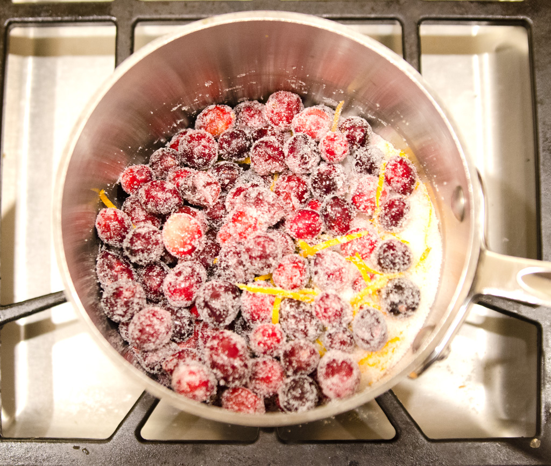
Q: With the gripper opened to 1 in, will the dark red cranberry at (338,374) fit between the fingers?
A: Yep
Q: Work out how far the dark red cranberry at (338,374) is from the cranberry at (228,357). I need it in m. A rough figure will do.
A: Around 0.04 m, point to point.
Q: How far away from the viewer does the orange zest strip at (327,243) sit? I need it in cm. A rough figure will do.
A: Around 21 cm.
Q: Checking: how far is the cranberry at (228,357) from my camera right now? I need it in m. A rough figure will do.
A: 0.19 m from the camera.
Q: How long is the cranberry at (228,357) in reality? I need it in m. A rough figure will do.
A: It's 0.02 m long.
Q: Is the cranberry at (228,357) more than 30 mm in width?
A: Nope
